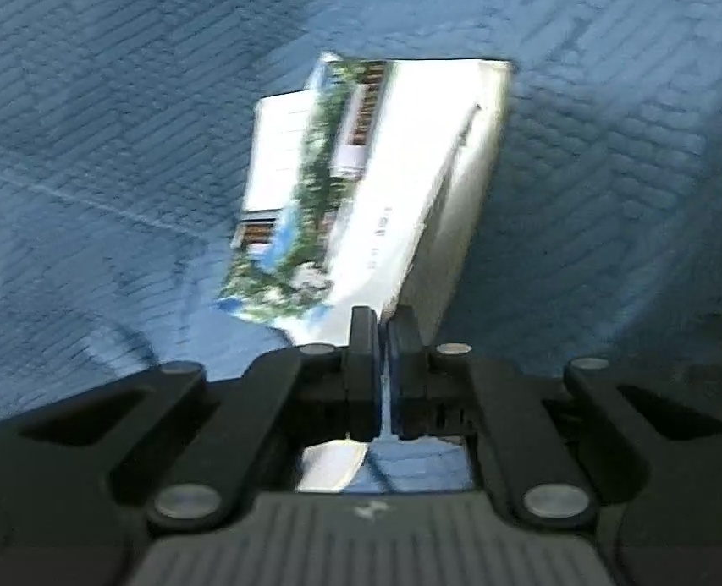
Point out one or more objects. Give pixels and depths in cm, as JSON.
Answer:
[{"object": "sofa seat", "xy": [26, 29], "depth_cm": 40.5}, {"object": "photo-covered booklet", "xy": [314, 198], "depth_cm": 46.4}]

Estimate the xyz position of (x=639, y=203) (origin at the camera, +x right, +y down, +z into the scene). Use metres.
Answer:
(0.132, -0.039, 0.274)

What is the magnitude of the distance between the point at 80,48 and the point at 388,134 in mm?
256

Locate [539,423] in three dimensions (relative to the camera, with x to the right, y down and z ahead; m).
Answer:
(0.022, 0.017, 0.077)

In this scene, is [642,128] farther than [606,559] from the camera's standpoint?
Yes

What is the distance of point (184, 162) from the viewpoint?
0.522 metres

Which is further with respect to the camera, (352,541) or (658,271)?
(658,271)

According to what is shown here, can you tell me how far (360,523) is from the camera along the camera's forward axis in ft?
0.195

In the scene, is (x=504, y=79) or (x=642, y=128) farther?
(x=504, y=79)

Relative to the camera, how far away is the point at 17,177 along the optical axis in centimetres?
45.6

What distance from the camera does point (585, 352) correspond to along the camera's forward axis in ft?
0.943

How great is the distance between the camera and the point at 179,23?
0.461m

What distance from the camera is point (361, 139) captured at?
1.418 ft

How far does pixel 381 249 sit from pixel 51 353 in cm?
43.0

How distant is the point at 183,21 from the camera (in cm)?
46.2

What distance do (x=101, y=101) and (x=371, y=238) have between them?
0.835 ft

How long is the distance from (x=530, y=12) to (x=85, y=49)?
13.32 inches

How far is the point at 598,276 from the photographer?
0.287 metres
